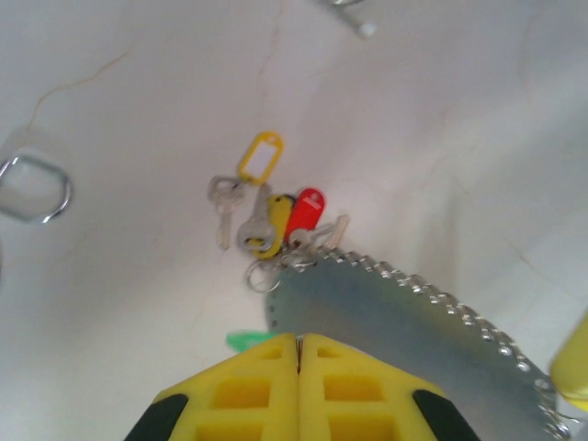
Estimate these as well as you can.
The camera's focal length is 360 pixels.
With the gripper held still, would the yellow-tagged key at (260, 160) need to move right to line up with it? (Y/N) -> Y
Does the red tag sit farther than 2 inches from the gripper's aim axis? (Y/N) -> N
